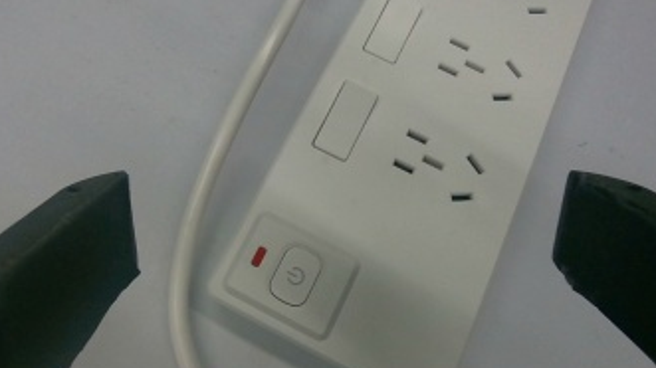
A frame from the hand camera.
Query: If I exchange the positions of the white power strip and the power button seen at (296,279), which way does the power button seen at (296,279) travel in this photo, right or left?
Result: right
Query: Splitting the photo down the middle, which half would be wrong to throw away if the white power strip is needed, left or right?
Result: right
